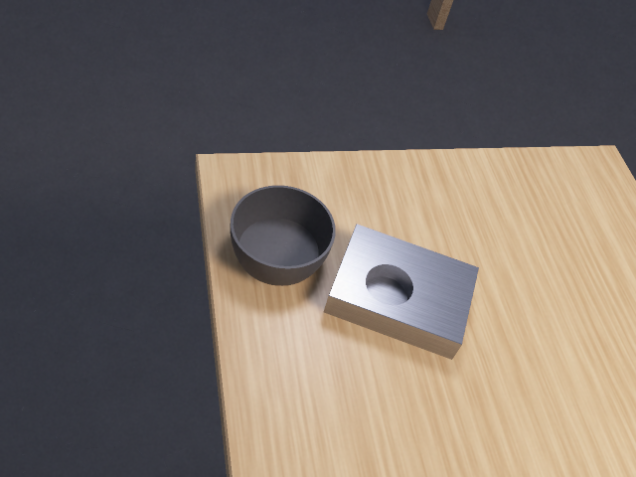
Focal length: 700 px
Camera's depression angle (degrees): 52
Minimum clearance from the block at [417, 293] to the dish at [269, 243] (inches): 0.5
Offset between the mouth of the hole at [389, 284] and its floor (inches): 0.8
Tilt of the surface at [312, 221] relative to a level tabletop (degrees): 75
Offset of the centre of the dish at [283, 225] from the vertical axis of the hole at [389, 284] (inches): 4.3
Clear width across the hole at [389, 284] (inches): 1.8
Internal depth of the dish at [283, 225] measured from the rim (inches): 1.5
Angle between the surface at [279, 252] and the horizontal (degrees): 0
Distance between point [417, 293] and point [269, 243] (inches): 5.9
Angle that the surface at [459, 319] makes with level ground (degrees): 0
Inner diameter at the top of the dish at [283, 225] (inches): 3.6
